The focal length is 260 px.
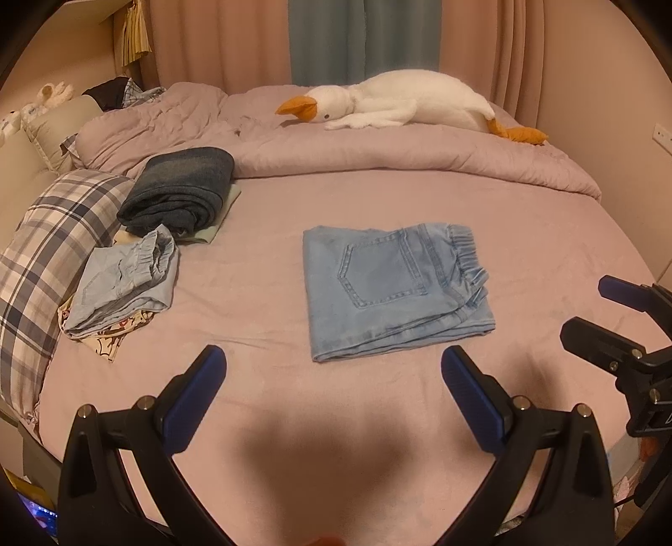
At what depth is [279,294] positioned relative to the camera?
0.322 meters

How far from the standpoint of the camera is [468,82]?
947 mm

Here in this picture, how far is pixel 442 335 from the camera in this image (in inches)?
10.54

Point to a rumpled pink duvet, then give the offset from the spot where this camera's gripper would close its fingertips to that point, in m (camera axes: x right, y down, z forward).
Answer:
[378, 151], offset (0.091, -0.306, 0.388)

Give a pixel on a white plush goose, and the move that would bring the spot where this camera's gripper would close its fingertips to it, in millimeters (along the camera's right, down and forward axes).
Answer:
(403,105), offset (183, -502, 454)

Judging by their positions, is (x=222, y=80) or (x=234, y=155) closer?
(x=234, y=155)

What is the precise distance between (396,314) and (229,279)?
23.0cm

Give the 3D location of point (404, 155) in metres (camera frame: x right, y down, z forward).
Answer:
(0.150, -0.268, 0.523)

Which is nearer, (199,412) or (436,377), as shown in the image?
(199,412)

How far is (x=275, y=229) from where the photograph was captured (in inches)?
16.28

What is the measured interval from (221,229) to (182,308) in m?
0.173

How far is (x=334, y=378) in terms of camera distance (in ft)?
0.808

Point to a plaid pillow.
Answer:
(54, 240)

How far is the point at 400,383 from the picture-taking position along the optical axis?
0.782 ft

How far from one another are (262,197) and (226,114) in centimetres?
61.6

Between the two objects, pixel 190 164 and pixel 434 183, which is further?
pixel 434 183

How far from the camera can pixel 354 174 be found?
0.535 m

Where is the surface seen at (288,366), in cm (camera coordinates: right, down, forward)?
(-5.1, 9.6, 25.6)

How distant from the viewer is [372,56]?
0.870 meters

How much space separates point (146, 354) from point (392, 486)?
31.8cm
